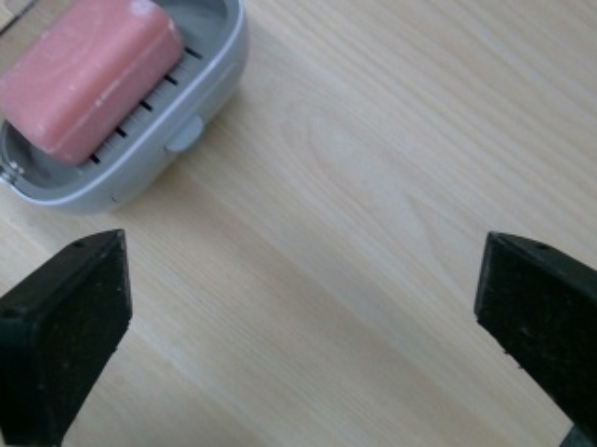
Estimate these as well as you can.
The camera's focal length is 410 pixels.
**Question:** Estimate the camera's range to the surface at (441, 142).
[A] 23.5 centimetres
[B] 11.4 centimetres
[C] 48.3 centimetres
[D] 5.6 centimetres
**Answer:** [A]

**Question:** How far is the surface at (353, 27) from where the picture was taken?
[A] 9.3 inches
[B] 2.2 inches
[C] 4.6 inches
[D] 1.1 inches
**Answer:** [A]

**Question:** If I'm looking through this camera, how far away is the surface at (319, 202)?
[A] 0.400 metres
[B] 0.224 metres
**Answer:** [B]

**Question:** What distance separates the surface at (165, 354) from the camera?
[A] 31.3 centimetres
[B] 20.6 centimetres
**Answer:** [B]

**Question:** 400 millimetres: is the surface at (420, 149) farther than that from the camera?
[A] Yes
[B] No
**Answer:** [B]

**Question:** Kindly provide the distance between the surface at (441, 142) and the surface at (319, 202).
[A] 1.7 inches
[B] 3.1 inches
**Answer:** [B]

